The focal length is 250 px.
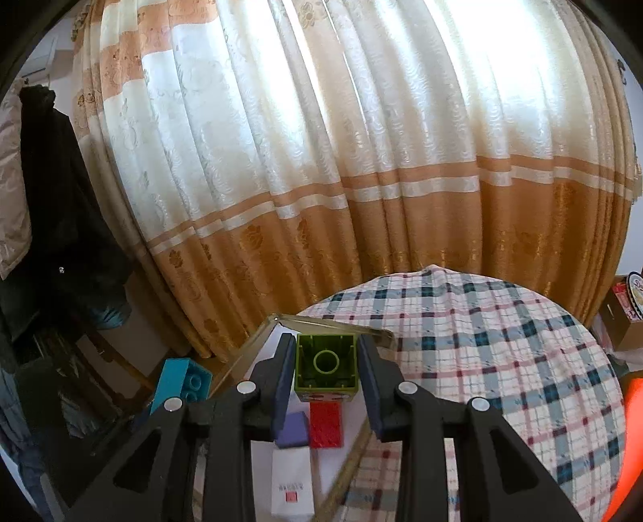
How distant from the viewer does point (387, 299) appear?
16.06 inches

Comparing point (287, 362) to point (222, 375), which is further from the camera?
point (222, 375)

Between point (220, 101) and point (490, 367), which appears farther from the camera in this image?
point (220, 101)

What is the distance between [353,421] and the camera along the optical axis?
0.788ft

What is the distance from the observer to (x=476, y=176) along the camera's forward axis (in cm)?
41.1

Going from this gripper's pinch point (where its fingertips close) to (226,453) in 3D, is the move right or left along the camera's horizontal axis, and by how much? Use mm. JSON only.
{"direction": "left", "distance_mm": 26}

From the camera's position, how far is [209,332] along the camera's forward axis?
1042mm

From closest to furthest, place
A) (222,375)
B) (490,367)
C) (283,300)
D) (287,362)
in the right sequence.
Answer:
(287,362), (490,367), (222,375), (283,300)

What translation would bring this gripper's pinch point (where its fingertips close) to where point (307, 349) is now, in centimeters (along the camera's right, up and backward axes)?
(-0.9, 0.0, 0.9)

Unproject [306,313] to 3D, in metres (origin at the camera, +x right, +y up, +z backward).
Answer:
(-0.031, -0.066, -0.438)

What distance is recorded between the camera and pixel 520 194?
466 millimetres

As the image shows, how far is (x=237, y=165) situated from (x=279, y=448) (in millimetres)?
680

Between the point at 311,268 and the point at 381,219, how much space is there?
0.784 ft

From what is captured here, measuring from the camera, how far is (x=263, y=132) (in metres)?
0.499

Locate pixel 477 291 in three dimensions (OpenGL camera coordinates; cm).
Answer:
(25.6, -2.5, -35.5)

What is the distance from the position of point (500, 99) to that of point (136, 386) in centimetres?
183.3

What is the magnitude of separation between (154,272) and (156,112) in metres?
0.683

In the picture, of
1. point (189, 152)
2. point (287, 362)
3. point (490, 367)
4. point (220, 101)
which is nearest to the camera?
point (287, 362)

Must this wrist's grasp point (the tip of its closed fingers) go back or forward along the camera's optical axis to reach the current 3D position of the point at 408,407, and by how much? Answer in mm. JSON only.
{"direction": "back", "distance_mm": 62}

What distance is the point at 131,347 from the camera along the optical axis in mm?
1036

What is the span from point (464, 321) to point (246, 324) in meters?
0.799

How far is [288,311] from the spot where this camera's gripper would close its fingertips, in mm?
771

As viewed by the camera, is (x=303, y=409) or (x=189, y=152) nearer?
(x=303, y=409)

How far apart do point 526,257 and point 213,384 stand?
2.636 feet

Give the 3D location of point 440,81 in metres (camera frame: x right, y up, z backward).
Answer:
(0.231, 0.387, -0.334)

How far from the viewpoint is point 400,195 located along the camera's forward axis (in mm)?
523

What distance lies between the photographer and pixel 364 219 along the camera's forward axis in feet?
1.934
